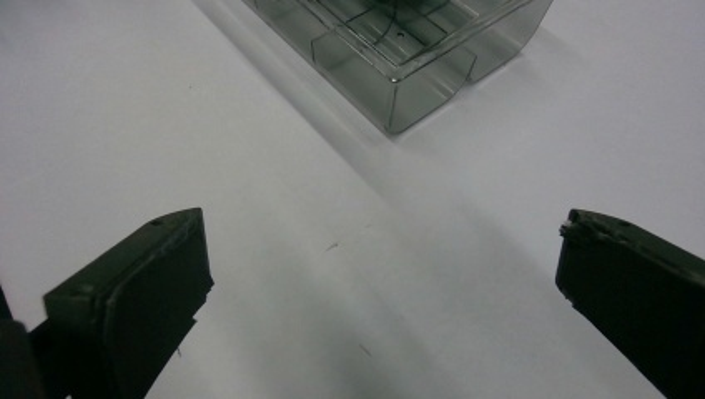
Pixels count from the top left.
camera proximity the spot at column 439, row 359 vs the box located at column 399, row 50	the spot at column 439, row 359
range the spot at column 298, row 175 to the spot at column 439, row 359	105 millimeters
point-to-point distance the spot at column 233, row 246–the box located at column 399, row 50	151 millimeters
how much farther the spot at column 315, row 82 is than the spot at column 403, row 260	48 millimeters
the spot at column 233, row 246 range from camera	163 millimeters
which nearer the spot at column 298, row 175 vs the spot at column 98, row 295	the spot at column 98, row 295
